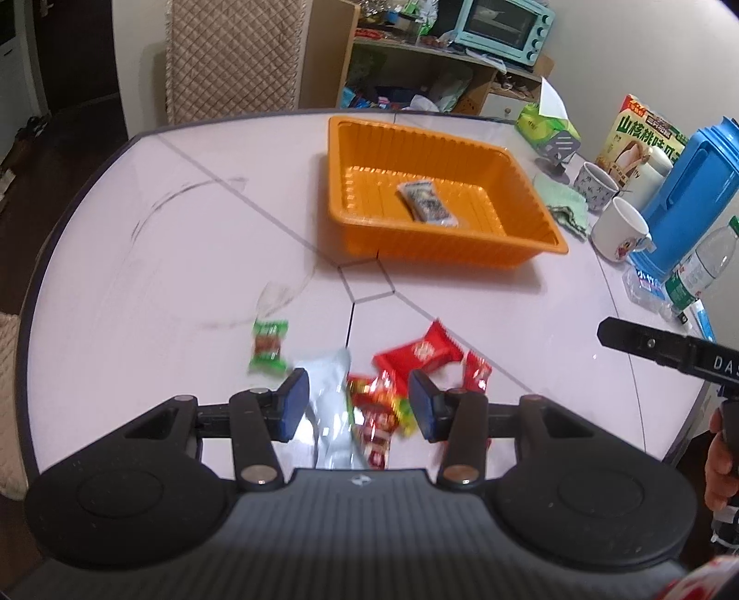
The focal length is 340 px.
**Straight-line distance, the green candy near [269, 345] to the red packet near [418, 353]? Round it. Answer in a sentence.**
The 3D distance between the green candy near [269, 345] and the red packet near [418, 353] comes to 0.12 m.

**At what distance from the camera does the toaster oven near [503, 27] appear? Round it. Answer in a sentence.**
In this image, the depth of the toaster oven near [503, 27] is roughly 0.97 m.

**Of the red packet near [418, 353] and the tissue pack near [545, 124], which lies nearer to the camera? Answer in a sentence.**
Of the red packet near [418, 353] and the tissue pack near [545, 124], the lower depth value goes to the red packet.

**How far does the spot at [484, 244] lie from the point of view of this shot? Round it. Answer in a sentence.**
Seen from the camera, the spot at [484, 244] lies at a depth of 0.35 m.

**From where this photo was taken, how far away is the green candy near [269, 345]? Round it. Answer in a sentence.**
In camera coordinates, the green candy near [269, 345] has a depth of 0.27 m.

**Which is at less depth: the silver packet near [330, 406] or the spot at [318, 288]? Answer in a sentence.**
From the camera's viewpoint, the closer of the silver packet near [330, 406] and the spot at [318, 288] is the silver packet near [330, 406].

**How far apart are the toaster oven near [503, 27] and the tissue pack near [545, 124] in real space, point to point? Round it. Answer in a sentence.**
The Euclidean distance from the toaster oven near [503, 27] to the tissue pack near [545, 124] measures 0.77 m.

